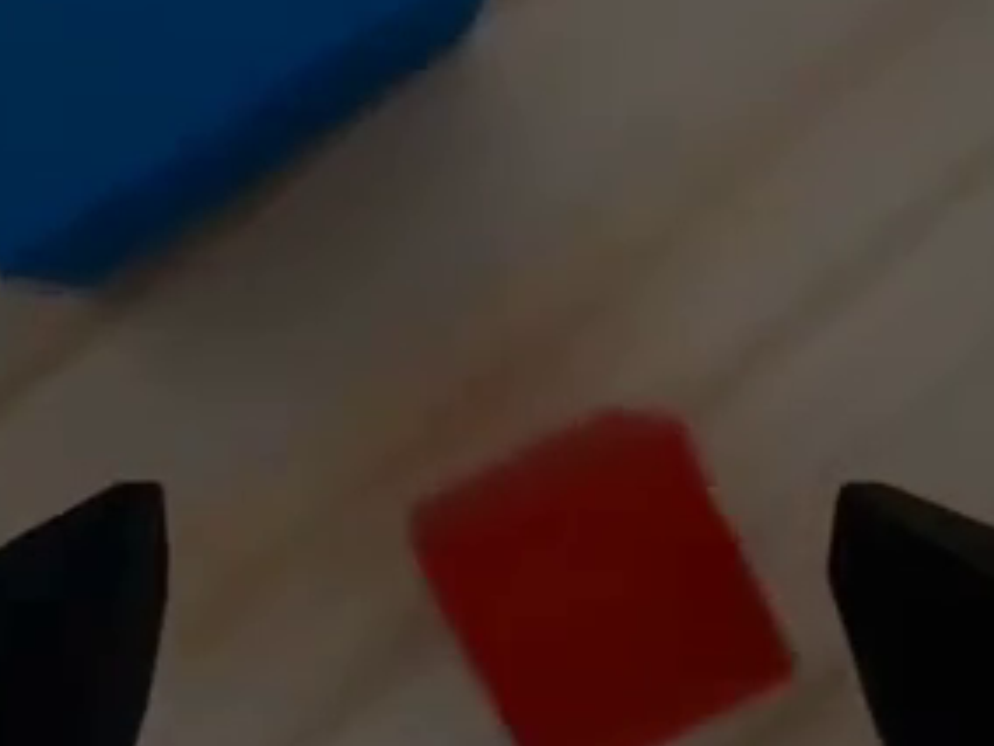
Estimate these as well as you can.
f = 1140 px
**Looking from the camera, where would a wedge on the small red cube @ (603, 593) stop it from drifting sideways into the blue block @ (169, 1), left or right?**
Left

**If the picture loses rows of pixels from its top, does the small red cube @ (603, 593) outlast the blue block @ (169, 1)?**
Yes

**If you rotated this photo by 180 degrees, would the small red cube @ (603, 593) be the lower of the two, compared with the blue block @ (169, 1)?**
No

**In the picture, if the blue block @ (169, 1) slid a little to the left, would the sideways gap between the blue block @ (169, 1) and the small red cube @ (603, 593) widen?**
Yes

